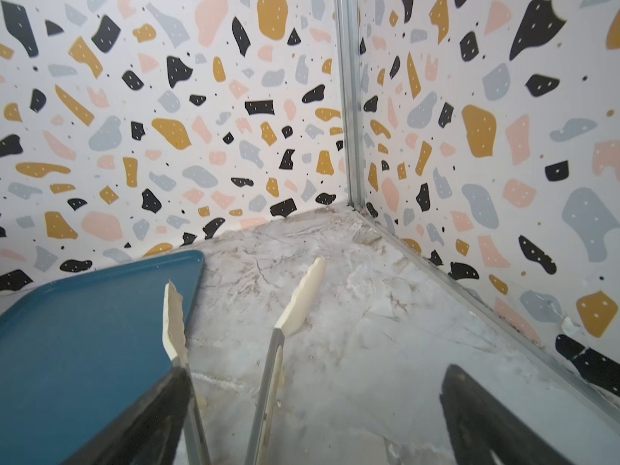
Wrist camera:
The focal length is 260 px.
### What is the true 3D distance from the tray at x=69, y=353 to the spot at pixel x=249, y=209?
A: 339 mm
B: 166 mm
A: 339 mm

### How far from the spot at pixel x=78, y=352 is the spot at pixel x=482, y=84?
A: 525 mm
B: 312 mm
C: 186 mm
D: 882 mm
A: 525 mm

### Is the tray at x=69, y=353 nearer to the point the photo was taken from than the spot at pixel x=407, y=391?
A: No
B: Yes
A: No

